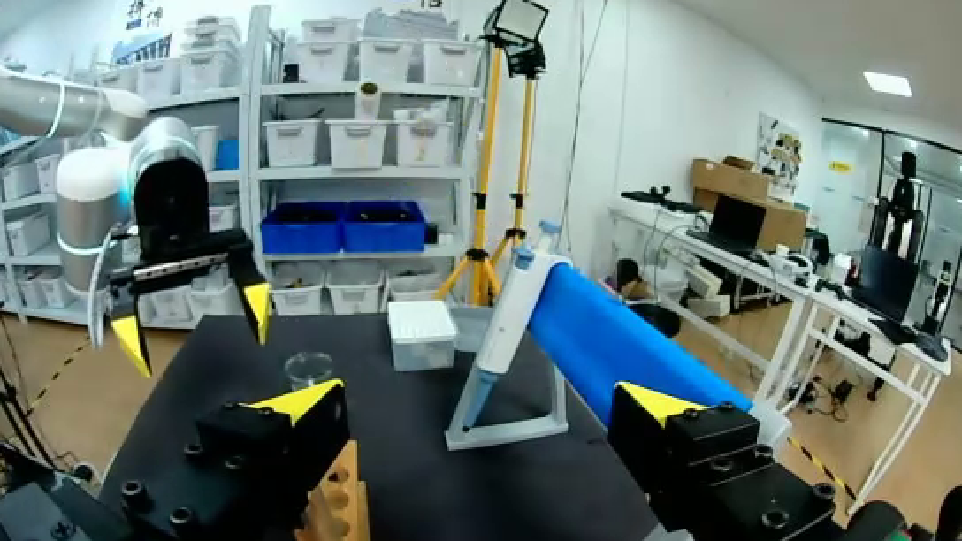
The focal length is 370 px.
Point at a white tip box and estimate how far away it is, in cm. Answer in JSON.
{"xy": [423, 331], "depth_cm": 58.7}
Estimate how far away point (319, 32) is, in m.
1.510
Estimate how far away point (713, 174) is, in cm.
262.5
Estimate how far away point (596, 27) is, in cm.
230.0
